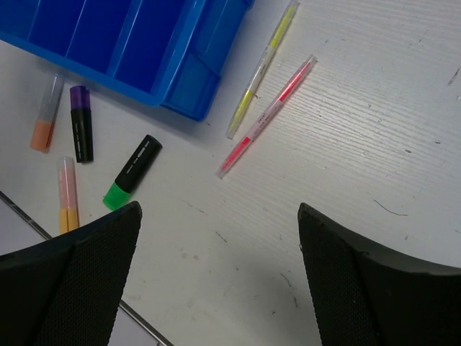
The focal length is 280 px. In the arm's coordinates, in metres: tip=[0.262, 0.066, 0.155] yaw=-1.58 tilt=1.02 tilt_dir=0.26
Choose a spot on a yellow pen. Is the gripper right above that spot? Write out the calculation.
Yellow pen: pixel (281, 30)
Where the gripper would land: (281, 204)
Offset right in the picture ≈ 0.004 m
Offset up in the picture ≈ 0.175 m
Picture right, in the arm's axes = (cos(yaw), sin(yaw)) = (cos(-1.58), sin(-1.58)) = (-0.009, -1.000)
Picture up, in the arm's axes = (-sin(yaw), cos(yaw)) = (1.000, -0.009)
Move = offset right × picture right + offset up × picture up = 0.004 × (-0.009, -1.000) + 0.175 × (1.000, -0.009) = (0.175, -0.006) m
New position = tip + move = (0.262, 0.066) + (0.175, -0.006) = (0.437, 0.060) m
Distance to move = √(0.175² + (-0.006)²) = 0.175 m
Lined up (within 0.02 m)? 0.175 ≥ 0.02, so no
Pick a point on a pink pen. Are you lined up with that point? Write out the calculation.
Pink pen: pixel (298, 77)
Where the gripper would land: (281, 204)
Offset right in the picture ≈ 0.021 m
Offset up in the picture ≈ 0.123 m
Picture right, in the arm's axes = (cos(yaw), sin(yaw)) = (cos(-1.58), sin(-1.58)) = (-0.009, -1.000)
Picture up, in the arm's axes = (-sin(yaw), cos(yaw)) = (1.000, -0.009)
Move = offset right × picture right + offset up × picture up = 0.021 × (-0.009, -1.000) + 0.123 × (1.000, -0.009) = (0.123, -0.022) m
New position = tip + move = (0.262, 0.066) + (0.123, -0.022) = (0.385, 0.044) m
Distance to move = √(0.123² + (-0.022)²) = 0.125 m
Lined up (within 0.02 m)? 0.125 ≥ 0.02, so no
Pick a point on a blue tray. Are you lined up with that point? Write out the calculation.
Blue tray: pixel (159, 52)
Where the gripper would land: (281, 204)
Offset right in the picture ≈ -0.139 m
Offset up in the picture ≈ 0.177 m
Picture right, in the arm's axes = (cos(yaw), sin(yaw)) = (cos(-1.58), sin(-1.58)) = (-0.009, -1.000)
Picture up, in the arm's axes = (-sin(yaw), cos(yaw)) = (1.000, -0.009)
Move = offset right × picture right + offset up × picture up = -0.139 × (-0.009, -1.000) + 0.177 × (1.000, -0.009) = (0.178, 0.137) m
New position = tip + move = (0.262, 0.066) + (0.178, 0.137) = (0.440, 0.203) m
Distance to move = √(0.178² + 0.137²) = 0.225 m
Lined up (within 0.02 m)? 0.225 ≥ 0.02, so no
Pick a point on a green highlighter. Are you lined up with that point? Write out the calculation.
Green highlighter: pixel (135, 169)
Where the gripper would land: (281, 204)
Offset right in the picture ≈ -0.174 m
Offset up in the picture ≈ 0.039 m
Picture right, in the arm's axes = (cos(yaw), sin(yaw)) = (cos(-1.58), sin(-1.58)) = (-0.009, -1.000)
Picture up, in the arm's axes = (-sin(yaw), cos(yaw)) = (1.000, -0.009)
Move = offset right × picture right + offset up × picture up = -0.174 × (-0.009, -1.000) + 0.039 × (1.000, -0.009) = (0.041, 0.174) m
New position = tip + move = (0.262, 0.066) + (0.041, 0.174) = (0.303, 0.240) m
Distance to move = √(0.041² + 0.174²) = 0.179 m
Lined up (within 0.02 m)? 0.179 ≥ 0.02, so no
